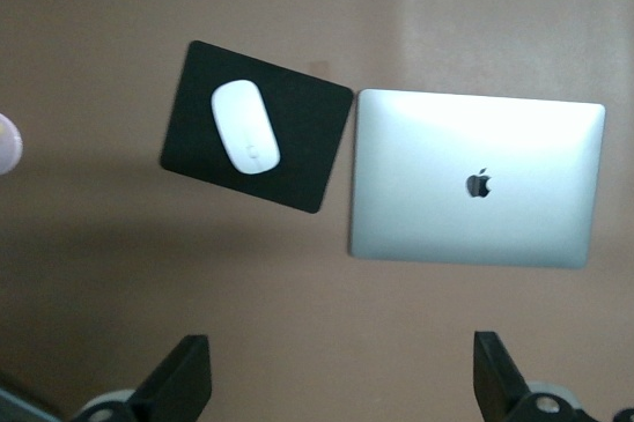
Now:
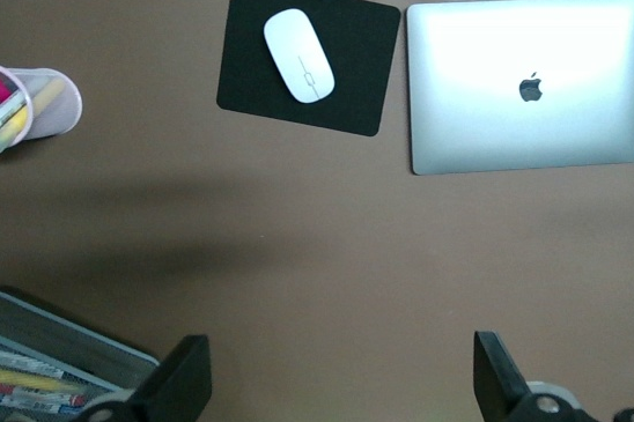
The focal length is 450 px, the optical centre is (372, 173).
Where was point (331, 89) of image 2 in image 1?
[275, 163]
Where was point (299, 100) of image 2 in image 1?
[241, 170]
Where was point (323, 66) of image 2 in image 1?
[268, 140]
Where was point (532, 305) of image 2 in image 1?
[463, 402]
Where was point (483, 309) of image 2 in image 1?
[411, 400]
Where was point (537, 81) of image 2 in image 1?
[485, 178]
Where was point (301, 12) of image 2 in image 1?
[252, 83]
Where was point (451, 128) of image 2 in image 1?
[394, 215]
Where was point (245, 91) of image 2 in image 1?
[189, 155]
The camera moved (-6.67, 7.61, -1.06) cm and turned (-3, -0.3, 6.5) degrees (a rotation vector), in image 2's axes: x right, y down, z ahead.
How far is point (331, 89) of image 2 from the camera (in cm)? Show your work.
Match in image 1: (275, 163)
Lens distortion: small
With the camera's turn undone = (275, 163) rotated by (3, 0.3, -6.5) degrees = (275, 150)
Disparity in y = 150 − 89 = 61 px
Pixels from centre = 150 − 173 = -23 px
Depth = (focal length × move down − pixels from centre × move ahead) ÷ disparity = (450 × 7.61 − (-23) × (-1.06)) ÷ 61 = (3424.5 − 24.38) ÷ 61 = 3400.12 ÷ 61 = 55.7 cm
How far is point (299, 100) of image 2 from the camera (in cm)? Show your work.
Match in image 1: (241, 170)
Lens distortion: small
With the camera's turn undone = (241, 170) rotated by (3, 0.3, -6.5) degrees = (243, 161)
Disparity in y = 161 − 100 = 61 px
Pixels from centre = 161 − 173 = -12 px
Depth = (focal length × move down − pixels from centre × move ahead) ÷ disparity = (450 × 7.61 − (-12) × (-1.06)) ÷ 61 = (3424.5 − 12.72) ÷ 61 = 3411.78 ÷ 61 = 55.9 cm
